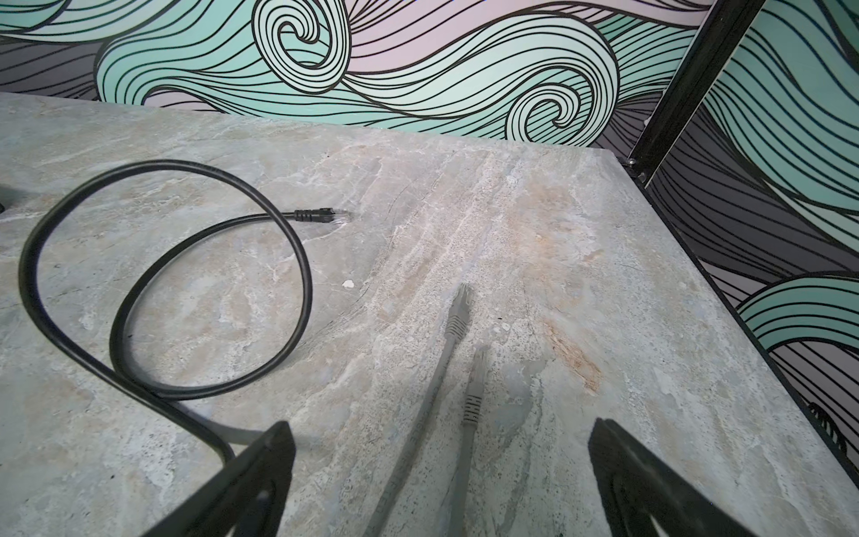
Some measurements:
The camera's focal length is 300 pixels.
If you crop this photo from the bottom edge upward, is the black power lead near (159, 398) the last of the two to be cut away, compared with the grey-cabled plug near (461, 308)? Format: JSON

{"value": "no"}

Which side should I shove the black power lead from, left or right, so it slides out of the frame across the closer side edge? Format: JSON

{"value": "right"}

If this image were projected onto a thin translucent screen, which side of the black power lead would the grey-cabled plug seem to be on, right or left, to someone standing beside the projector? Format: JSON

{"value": "right"}

